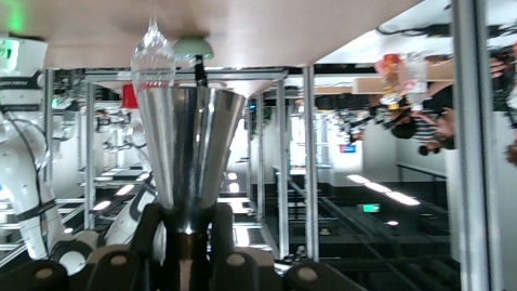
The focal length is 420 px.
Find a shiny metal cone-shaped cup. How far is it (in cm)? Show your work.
Pixel: (189, 121)
Opposite edges: (191, 88), (191, 233)
Size in the image = 233 - 88 = 145 px
Real size ~ 4.7 cm
Depth = focal length * real size / size in the image = 420 * 4.7 / 145 = 13.6 cm
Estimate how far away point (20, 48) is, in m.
1.16
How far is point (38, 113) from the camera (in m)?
1.20
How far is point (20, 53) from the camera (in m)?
1.16
